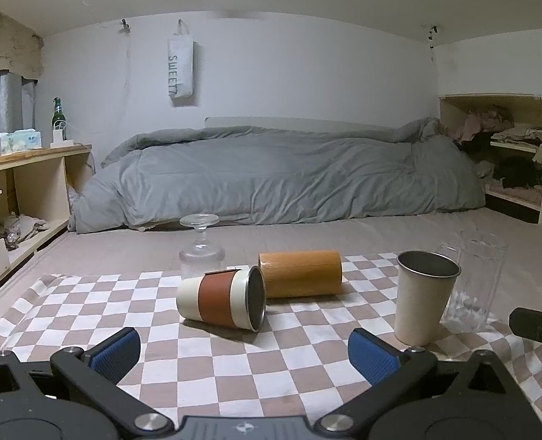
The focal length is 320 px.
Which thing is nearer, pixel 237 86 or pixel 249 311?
pixel 249 311

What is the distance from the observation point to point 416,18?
123.8 cm

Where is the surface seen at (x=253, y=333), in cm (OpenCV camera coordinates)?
(-2.1, 14.3, 38.1)

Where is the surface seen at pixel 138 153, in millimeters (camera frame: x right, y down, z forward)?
(-531, -283, 1188)

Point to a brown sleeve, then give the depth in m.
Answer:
(221, 301), 0.365 m

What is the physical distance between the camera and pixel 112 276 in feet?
1.70

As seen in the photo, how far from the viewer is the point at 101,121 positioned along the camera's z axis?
1300mm

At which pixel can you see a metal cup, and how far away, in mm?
(424, 296), 322 mm

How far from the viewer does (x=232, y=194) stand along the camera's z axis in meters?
1.13

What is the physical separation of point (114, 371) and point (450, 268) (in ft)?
1.26

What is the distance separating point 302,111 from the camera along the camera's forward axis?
1522mm

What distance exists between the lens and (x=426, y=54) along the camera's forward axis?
1.59 meters

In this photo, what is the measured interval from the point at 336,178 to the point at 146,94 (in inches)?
37.36

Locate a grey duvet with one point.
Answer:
(279, 172)

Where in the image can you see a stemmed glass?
(201,251)

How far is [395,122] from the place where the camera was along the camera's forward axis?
1.64m

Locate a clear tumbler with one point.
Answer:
(476,282)

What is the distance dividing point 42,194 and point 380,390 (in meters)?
1.32

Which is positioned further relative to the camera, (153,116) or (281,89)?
(281,89)

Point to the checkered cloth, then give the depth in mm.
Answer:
[75,328], 358 mm

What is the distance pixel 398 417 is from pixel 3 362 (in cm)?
11.3

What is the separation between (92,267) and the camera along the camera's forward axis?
0.70 metres
